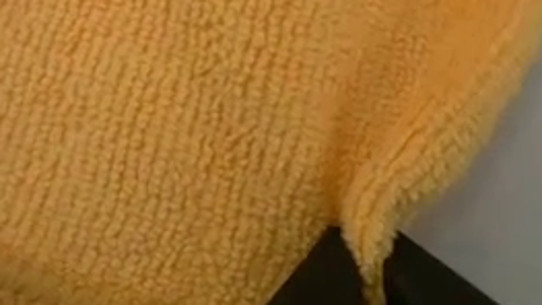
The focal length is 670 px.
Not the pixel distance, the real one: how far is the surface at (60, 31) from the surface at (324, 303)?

about 7.0 cm

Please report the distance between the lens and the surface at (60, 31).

about 11.7 cm

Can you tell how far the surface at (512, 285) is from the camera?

about 11.7 cm

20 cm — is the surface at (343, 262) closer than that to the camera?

yes

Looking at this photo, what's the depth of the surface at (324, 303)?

about 7.7 cm

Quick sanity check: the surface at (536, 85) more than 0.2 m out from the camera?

no

